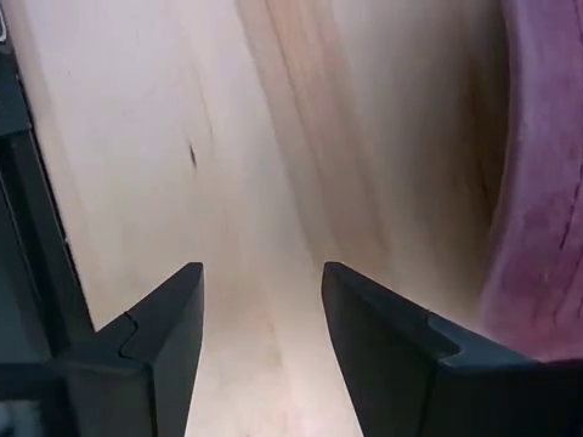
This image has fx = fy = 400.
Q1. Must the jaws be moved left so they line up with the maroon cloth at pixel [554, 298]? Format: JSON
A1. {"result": false}

